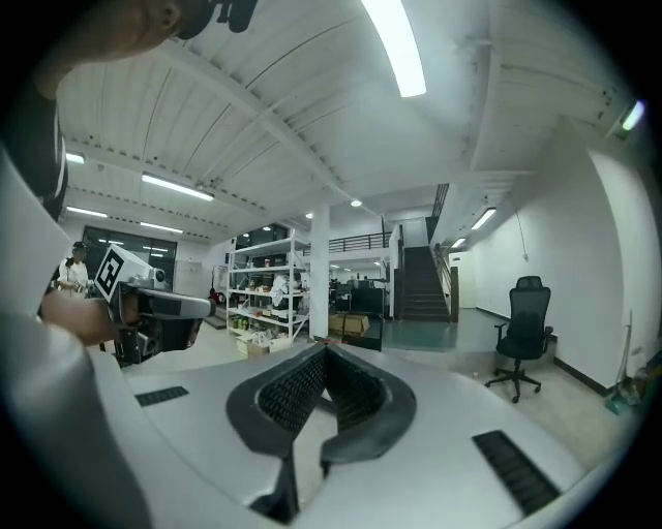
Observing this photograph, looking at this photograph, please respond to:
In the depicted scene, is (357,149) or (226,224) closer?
(357,149)

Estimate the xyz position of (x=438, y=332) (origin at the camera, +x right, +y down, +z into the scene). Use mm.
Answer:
(2083, 1195, 2406)

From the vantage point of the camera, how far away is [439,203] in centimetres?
419.4

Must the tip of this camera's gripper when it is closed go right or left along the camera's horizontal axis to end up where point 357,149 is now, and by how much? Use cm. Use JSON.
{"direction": "right", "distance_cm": 41.7}

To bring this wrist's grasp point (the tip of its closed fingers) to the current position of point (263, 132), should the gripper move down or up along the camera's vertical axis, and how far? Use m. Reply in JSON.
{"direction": "up", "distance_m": 1.639}

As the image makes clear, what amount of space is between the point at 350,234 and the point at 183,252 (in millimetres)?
8214

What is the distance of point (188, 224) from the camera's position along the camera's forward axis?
386.4 centimetres

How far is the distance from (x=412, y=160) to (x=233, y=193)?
125.00 inches

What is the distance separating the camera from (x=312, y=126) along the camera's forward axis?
4.552ft

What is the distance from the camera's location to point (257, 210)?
10.686 feet

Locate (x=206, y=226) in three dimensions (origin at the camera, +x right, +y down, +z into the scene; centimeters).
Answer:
(-377.6, -130.7, 415.2)

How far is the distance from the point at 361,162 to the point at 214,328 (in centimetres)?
475.8

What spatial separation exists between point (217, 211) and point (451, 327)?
19.519ft

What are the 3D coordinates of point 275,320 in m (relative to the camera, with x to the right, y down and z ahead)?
(-0.772, 0.818, 2.278)

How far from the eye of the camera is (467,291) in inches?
167.06

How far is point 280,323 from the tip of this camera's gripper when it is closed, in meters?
2.327

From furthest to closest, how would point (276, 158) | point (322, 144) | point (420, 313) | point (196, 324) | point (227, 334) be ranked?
point (420, 313), point (227, 334), point (276, 158), point (322, 144), point (196, 324)

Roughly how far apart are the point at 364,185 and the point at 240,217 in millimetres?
3263

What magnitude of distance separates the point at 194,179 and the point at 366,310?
4.448m

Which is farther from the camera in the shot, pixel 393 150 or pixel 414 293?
pixel 414 293

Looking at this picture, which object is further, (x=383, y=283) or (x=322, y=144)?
(x=383, y=283)

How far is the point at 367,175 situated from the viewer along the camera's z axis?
7.326 ft

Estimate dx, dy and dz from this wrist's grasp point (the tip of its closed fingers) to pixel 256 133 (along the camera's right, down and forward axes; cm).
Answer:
(-81.4, -163.8, 130.3)

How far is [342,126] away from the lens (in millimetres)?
1383

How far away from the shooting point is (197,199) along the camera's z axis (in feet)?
8.760

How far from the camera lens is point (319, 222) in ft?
8.692

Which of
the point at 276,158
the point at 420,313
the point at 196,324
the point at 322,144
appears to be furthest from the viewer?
the point at 420,313
